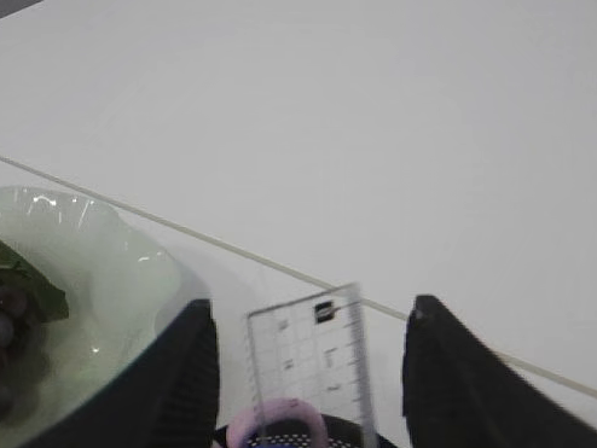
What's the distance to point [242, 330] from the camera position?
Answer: 32.4 cm.
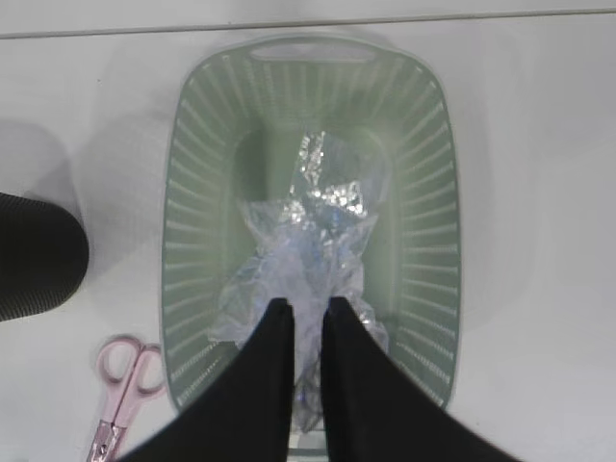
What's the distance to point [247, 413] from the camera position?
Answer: 7.1 cm.
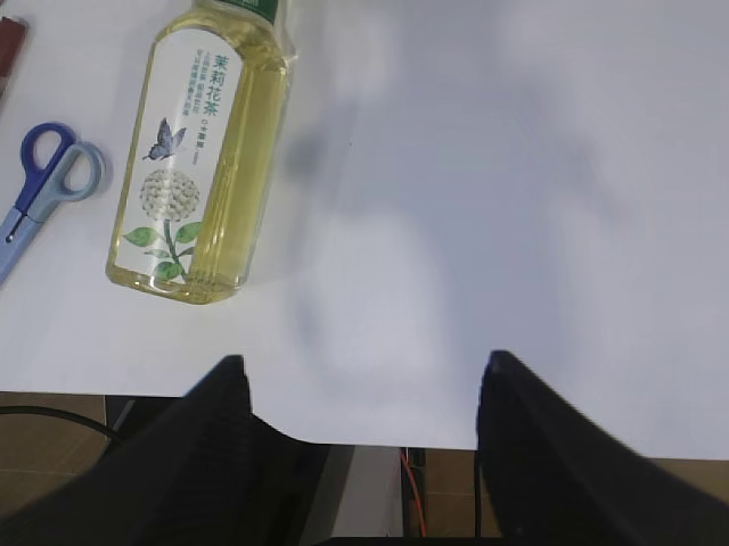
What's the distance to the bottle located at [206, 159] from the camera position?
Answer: 26.3 cm.
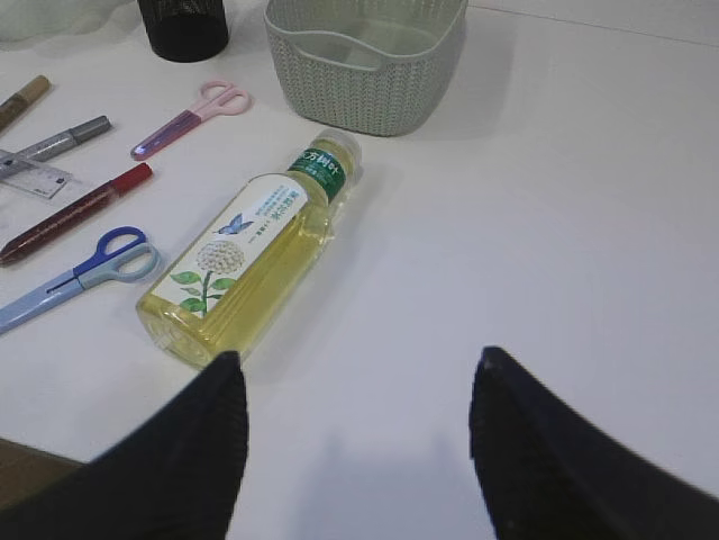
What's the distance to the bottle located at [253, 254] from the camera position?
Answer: 33.8 cm.
